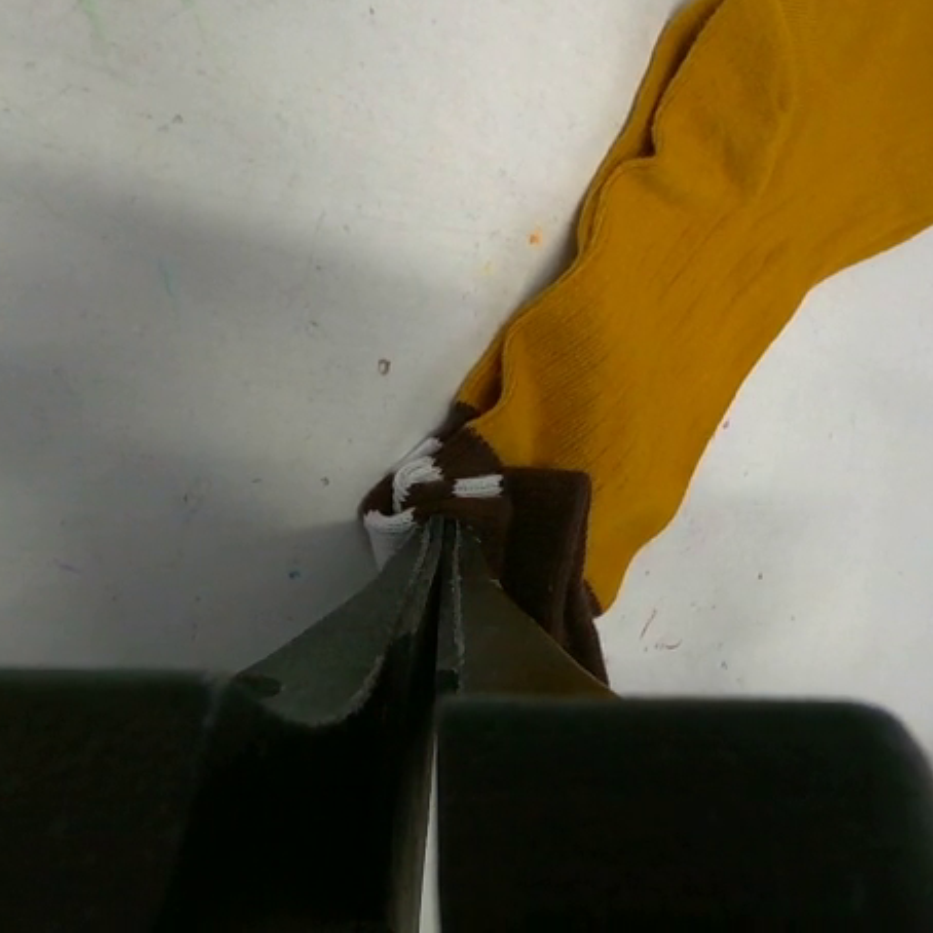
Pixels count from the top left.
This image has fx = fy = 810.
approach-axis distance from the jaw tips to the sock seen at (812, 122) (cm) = 11.9
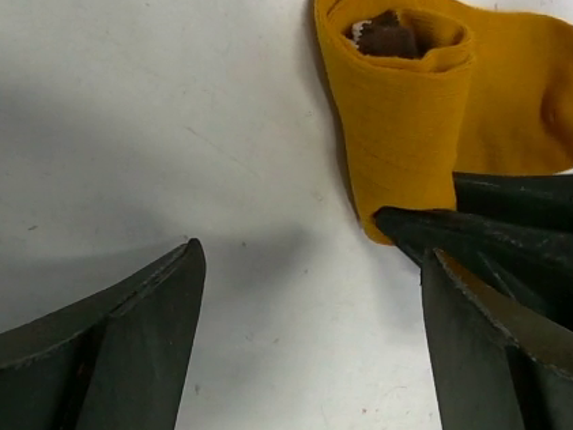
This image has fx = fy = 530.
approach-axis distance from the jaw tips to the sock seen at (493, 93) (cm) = 11.1
